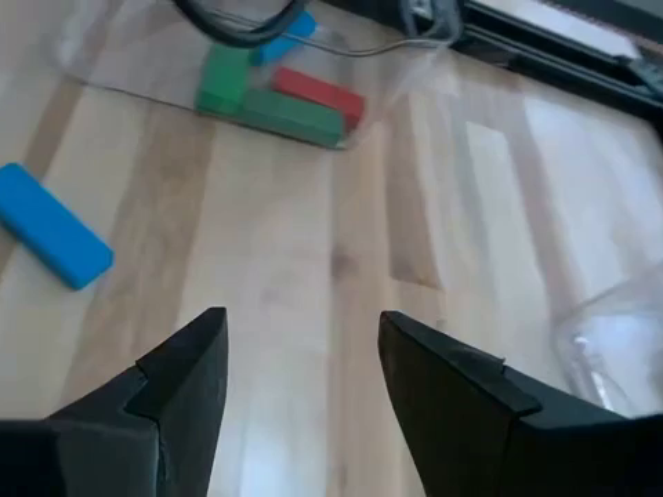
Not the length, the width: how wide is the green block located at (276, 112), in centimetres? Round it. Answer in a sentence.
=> For the green block located at (276, 112), the width is 3 cm.
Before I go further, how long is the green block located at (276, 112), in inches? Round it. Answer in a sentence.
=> The longest measurement of the green block located at (276, 112) is around 3 in.
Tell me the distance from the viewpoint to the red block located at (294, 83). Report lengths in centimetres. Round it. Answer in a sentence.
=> From the viewpoint of this photo, the red block located at (294, 83) is 33 cm away.
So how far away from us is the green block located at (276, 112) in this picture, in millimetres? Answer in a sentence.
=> Along the camera's viewing axis, the green block located at (276, 112) is 318 mm out.
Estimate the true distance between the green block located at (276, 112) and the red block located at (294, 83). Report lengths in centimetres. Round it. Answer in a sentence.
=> The green block located at (276, 112) and the red block located at (294, 83) sit about 3 cm from each other.
